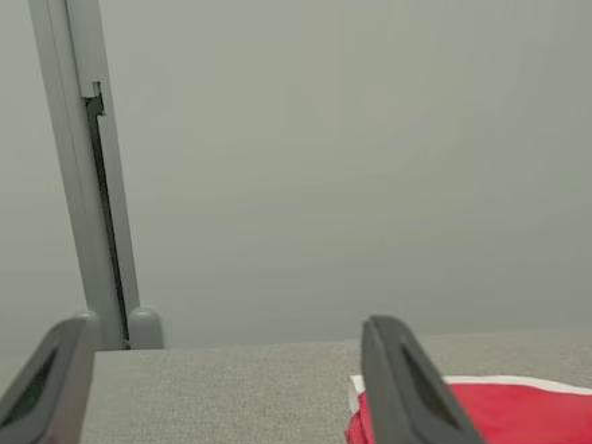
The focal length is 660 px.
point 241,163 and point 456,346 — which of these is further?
point 241,163

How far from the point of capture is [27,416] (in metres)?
0.081

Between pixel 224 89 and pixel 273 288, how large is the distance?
0.232 m

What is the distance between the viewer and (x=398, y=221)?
29.63 inches

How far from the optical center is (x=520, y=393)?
0.895 feet

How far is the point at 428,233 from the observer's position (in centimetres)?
76.1

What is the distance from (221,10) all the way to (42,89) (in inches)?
8.01

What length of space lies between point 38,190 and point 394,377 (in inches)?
26.99

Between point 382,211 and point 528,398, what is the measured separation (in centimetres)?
48.8

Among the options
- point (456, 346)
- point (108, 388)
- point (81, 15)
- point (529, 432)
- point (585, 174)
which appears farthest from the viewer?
point (585, 174)

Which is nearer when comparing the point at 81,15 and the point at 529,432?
the point at 529,432

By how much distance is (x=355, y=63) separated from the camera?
69.8cm

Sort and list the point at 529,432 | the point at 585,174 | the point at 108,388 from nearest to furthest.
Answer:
the point at 529,432, the point at 108,388, the point at 585,174

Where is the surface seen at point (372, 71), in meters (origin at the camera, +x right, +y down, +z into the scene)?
(0.074, -0.152, 0.702)

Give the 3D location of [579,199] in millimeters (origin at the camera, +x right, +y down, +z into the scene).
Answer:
(304, -22, 762)

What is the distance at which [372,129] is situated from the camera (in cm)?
72.0

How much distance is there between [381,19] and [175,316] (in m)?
0.393

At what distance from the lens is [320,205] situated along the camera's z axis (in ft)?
2.430

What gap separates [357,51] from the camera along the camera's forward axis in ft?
2.280

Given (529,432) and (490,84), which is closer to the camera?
(529,432)

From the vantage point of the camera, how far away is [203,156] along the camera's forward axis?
0.713 m

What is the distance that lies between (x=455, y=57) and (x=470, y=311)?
289mm

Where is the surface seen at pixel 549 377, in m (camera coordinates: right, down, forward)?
(0.145, 0.090, 0.393)
